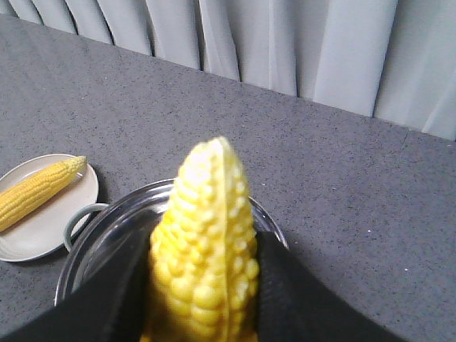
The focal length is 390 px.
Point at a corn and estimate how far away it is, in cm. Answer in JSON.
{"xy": [5, 210], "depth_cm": 58.5}
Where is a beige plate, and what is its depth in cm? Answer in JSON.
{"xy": [36, 236], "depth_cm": 59.2}
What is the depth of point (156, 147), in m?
0.672
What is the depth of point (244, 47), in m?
0.701
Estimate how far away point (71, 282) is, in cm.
39.8
